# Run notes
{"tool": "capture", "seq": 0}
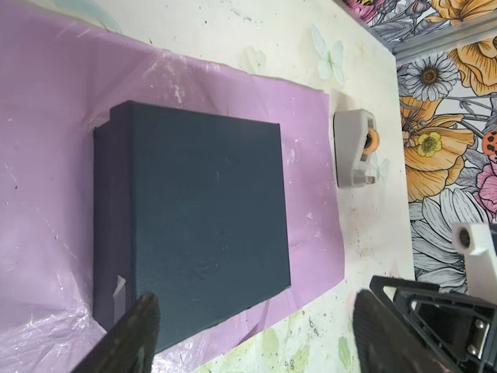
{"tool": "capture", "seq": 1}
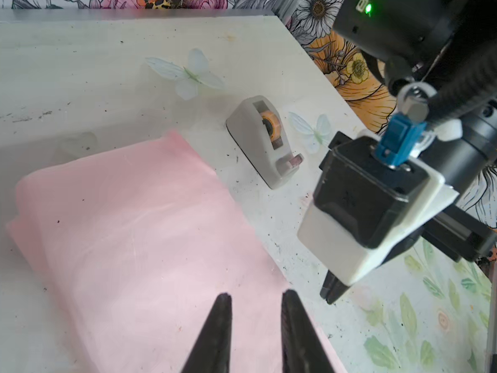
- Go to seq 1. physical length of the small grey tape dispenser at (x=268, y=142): 11.5 centimetres
